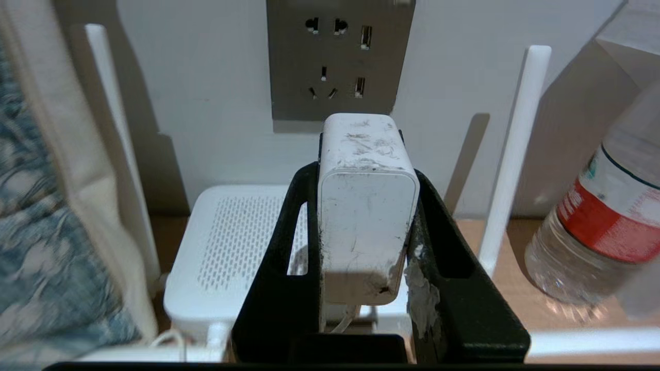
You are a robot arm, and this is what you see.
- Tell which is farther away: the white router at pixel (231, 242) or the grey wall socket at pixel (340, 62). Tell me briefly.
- Looks like the white router.
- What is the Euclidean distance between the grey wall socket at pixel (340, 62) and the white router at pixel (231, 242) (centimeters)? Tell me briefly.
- ~14.6 cm
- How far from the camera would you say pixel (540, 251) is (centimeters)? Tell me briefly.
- Around 25.0 cm.
